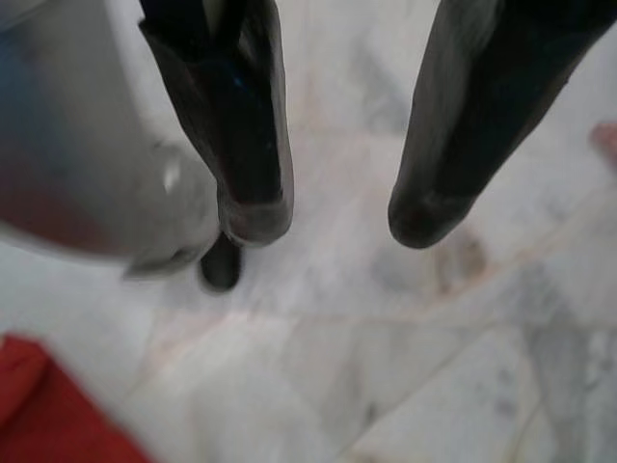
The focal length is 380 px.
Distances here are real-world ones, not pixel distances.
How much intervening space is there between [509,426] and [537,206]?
14.48 inches

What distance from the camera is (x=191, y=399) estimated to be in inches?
22.43

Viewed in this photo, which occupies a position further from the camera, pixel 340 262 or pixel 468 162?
pixel 340 262

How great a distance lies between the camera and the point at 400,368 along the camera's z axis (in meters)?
0.597

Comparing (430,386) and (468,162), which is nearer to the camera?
(468,162)

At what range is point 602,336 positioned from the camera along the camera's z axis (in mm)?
631

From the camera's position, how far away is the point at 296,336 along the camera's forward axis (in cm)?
59.1

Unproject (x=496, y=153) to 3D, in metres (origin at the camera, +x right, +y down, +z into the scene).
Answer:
(0.031, -0.014, 0.062)

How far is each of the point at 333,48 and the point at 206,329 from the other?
513mm

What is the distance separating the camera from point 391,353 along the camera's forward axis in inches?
23.56

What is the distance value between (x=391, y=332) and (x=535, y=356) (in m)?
0.244

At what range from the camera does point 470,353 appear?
1.992ft

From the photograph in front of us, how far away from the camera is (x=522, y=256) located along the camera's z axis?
63.6cm

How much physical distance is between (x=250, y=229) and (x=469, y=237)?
2.006ft

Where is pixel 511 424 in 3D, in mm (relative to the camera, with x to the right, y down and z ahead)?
(321, 301, 599)

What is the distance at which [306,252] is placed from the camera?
0.605 m

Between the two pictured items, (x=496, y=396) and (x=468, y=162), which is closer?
(x=468, y=162)
